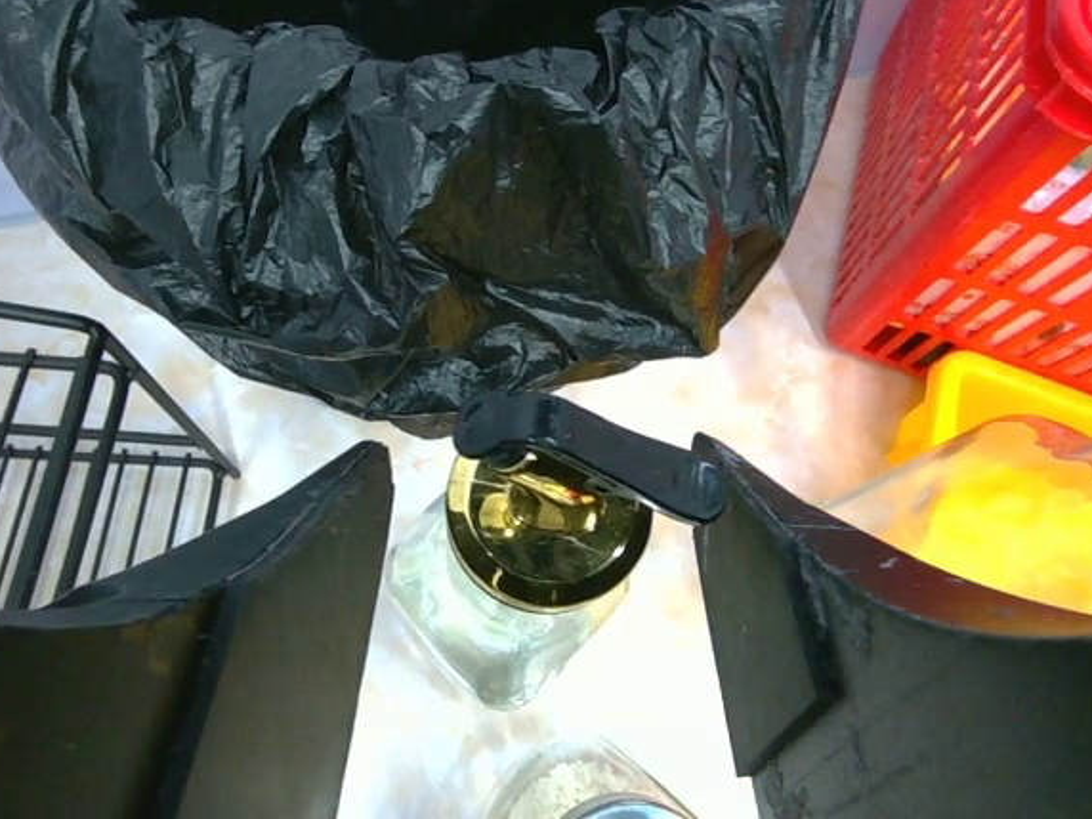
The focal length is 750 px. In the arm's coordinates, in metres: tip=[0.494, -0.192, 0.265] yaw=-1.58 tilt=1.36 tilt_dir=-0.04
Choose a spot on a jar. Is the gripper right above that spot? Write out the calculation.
Jar: pixel (1022, 508)
Going straight down, the gripper lands at: (480, 631)
Error right in the picture ≈ 0.144 m
Error up in the picture ≈ 0.008 m
Picture right, in the arm's axes = (cos(yaw), sin(yaw)) = (cos(-1.58), sin(-1.58)) = (-0.009, -1.000)
Picture up, in the arm's axes = (-sin(yaw), cos(yaw)) = (1.000, -0.009)
Move = error right × picture right + error up × picture up = 0.144 × (-0.009, -1.000) + 0.008 × (1.000, -0.009) = (0.007, -0.144) m
Goal = tip + move = (0.494, -0.192) + (0.007, -0.144) = (0.501, -0.336) m
Length of the move = √(0.007² + (-0.144)²) = 0.144 m
Lined up (within 0.02 m)? 0.144 ≥ 0.02, so no
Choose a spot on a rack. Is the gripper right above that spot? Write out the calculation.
Rack: pixel (92, 476)
Going straight down, the gripper lands at: (480, 631)
Error right in the picture ≈ -0.131 m
Error up in the picture ≈ 0.024 m
Picture right, in the arm's axes = (cos(yaw), sin(yaw)) = (cos(-1.58), sin(-1.58)) = (-0.009, -1.000)
Picture up, in the arm's axes = (-sin(yaw), cos(yaw)) = (1.000, -0.009)
Move = error right × picture right + error up × picture up = -0.131 × (-0.009, -1.000) + 0.024 × (1.000, -0.009) = (0.025, 0.131) m
Goal = tip + move = (0.494, -0.192) + (0.025, 0.131) = (0.519, -0.061) m
Length of the move = √(0.025² + 0.131²) = 0.133 m
Lined up (within 0.02 m)? 0.133 ≥ 0.02, so no
